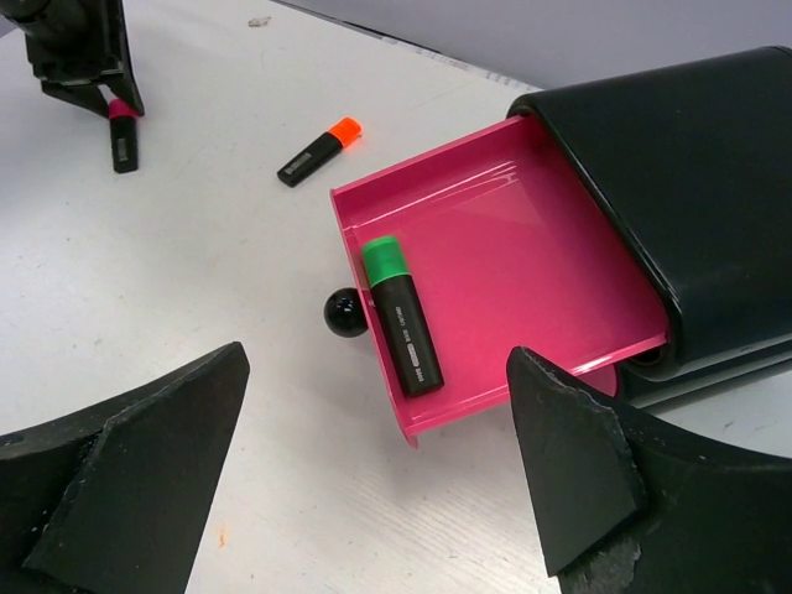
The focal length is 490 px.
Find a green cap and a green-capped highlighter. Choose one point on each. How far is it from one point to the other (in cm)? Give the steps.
Green cap: pixel (384, 259), depth ≈ 30.9 cm
Green-capped highlighter: pixel (402, 321), depth ≈ 29.0 cm
Offset in the image plane ≈ 4.0 cm
Depth offset = 30.9 - 29.0 = 1.9 cm
Straight-line distance = √(offset in the image plane² + depth offset²) = √(4.0² + 1.9²) = 4.4 cm
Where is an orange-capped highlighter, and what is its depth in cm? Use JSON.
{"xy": [344, 133], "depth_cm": 52.0}
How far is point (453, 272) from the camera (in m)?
0.307
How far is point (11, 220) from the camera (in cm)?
47.3
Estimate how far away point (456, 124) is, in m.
0.548
